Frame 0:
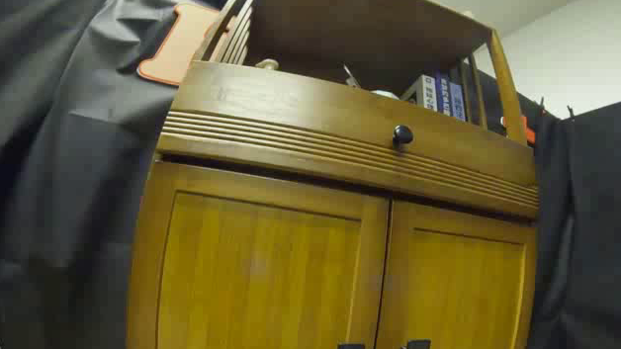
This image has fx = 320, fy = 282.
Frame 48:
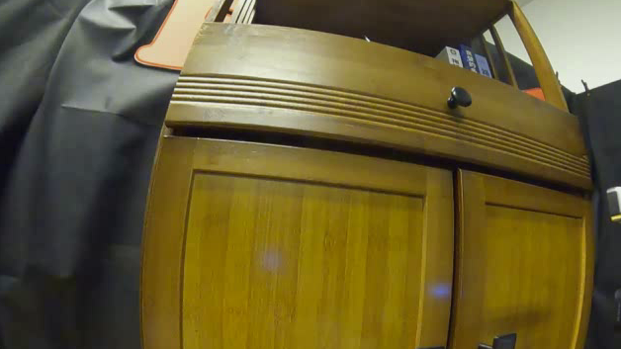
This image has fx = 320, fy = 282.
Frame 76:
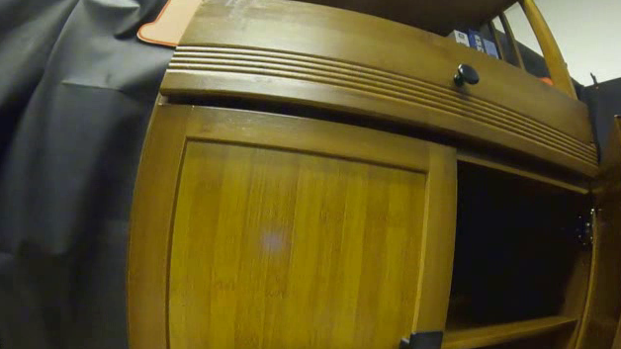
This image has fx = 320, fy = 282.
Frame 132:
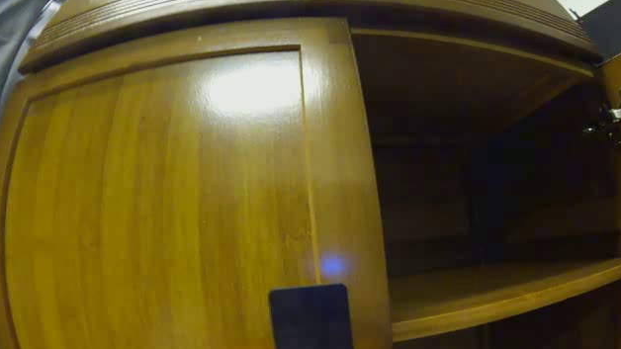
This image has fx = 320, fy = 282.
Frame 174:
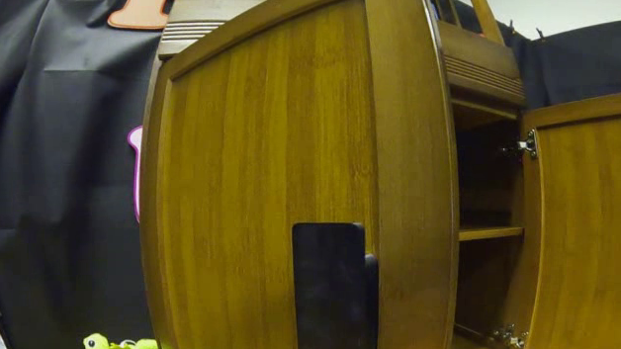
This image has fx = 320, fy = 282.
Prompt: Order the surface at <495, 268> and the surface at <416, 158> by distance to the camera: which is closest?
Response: surface at <416, 158>

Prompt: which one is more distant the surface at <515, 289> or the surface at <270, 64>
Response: surface at <515, 289>

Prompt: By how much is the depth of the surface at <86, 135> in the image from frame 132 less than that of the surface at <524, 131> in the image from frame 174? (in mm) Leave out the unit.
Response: 269

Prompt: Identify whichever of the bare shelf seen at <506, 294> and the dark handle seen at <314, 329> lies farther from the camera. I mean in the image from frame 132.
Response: bare shelf

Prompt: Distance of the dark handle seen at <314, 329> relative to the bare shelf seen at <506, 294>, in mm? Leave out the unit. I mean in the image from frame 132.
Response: 143

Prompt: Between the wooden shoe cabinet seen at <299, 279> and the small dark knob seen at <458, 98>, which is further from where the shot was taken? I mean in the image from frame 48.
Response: small dark knob

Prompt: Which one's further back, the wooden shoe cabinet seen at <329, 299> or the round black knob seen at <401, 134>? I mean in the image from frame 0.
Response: round black knob

